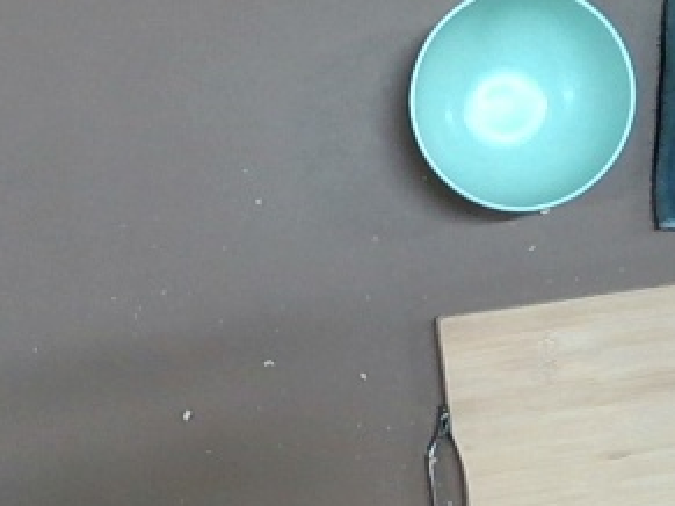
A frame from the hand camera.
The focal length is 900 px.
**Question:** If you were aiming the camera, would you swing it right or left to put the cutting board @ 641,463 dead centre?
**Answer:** right

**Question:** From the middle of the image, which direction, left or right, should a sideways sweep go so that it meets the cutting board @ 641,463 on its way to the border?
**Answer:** right

